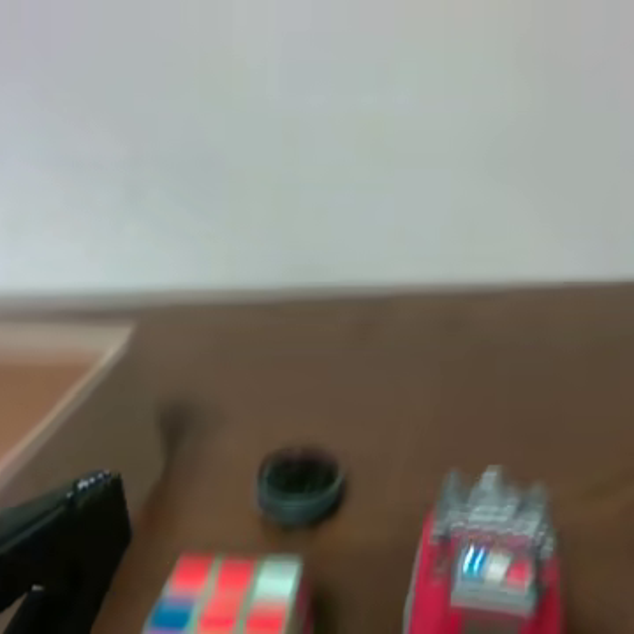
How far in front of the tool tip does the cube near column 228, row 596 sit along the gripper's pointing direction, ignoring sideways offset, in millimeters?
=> 89 mm
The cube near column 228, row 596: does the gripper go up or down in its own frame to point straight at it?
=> down
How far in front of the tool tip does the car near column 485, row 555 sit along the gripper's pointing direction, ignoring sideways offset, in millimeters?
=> 88 mm
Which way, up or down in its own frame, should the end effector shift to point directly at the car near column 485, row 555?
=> down
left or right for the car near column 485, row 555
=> right
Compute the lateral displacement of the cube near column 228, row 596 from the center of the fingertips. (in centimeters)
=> 6.6 cm to the left
